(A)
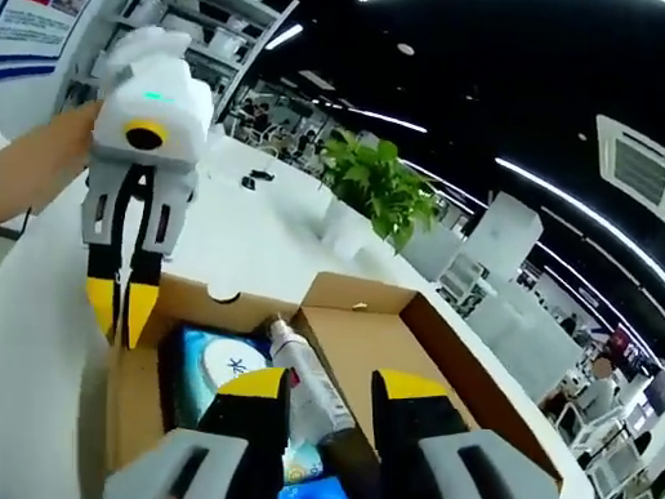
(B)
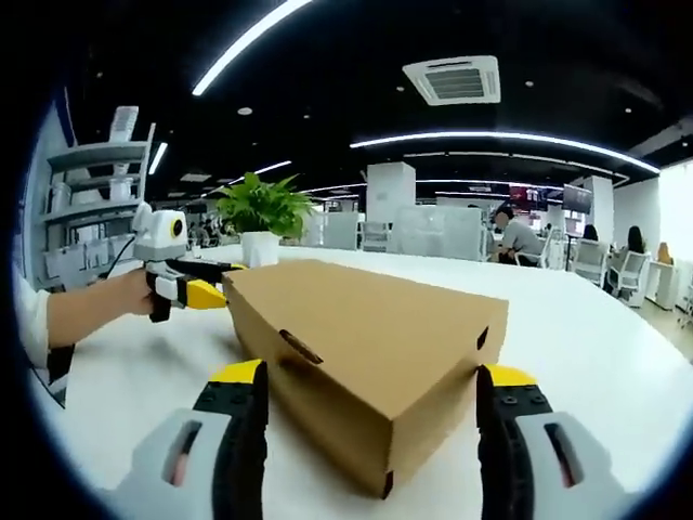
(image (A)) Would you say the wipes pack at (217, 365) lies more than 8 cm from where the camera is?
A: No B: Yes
B: Yes
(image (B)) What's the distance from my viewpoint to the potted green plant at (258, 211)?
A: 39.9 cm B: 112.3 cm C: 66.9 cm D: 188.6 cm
C: 66.9 cm
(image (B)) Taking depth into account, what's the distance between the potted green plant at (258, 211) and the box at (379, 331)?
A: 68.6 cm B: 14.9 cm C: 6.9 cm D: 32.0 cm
A: 68.6 cm
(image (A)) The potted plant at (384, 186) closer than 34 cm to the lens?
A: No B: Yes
A: No
